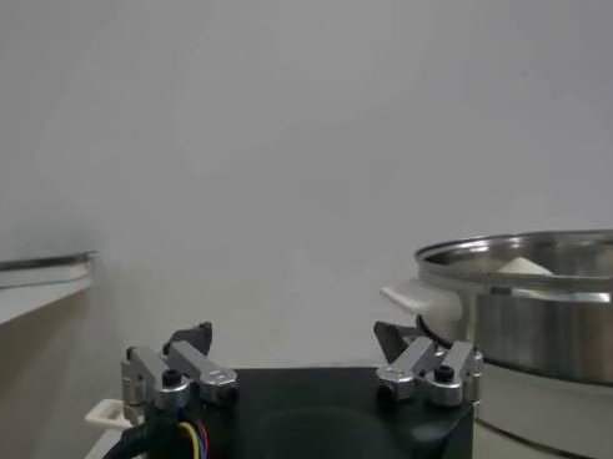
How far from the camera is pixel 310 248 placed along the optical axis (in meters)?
0.680

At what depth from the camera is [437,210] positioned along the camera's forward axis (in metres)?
0.688

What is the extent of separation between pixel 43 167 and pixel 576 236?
77.8 cm

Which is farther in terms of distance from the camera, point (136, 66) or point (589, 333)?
point (136, 66)

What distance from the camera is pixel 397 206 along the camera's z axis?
0.683 meters

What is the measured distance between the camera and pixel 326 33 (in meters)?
0.660

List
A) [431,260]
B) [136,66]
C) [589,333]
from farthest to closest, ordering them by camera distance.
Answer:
[136,66], [431,260], [589,333]

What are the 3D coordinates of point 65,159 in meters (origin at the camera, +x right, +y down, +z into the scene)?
(-0.399, -0.117, 0.646)

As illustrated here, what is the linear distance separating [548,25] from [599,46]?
0.087 meters

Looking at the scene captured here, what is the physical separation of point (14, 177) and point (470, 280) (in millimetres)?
700

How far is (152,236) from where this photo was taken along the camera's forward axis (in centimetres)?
66.2

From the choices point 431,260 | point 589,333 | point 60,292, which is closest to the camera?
point 589,333

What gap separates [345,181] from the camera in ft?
2.216

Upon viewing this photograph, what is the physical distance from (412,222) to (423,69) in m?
0.246

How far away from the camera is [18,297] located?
518 millimetres

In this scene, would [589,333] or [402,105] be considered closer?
[589,333]

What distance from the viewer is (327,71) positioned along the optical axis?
663 mm

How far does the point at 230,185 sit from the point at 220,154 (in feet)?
0.174

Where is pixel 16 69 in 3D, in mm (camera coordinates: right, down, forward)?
(-477, -264, 635)

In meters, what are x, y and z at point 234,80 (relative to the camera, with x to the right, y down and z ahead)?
(-0.118, -0.240, 0.656)

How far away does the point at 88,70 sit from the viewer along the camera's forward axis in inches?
25.26

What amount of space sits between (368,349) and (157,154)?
0.482 meters
